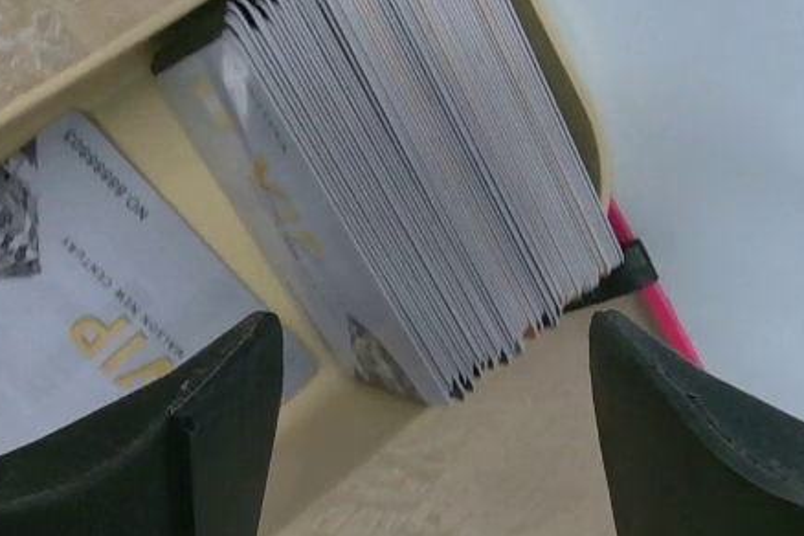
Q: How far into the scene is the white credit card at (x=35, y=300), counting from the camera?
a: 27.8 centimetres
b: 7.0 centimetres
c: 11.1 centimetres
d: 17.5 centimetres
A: d
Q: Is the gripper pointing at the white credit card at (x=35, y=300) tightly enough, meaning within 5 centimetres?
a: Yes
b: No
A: b
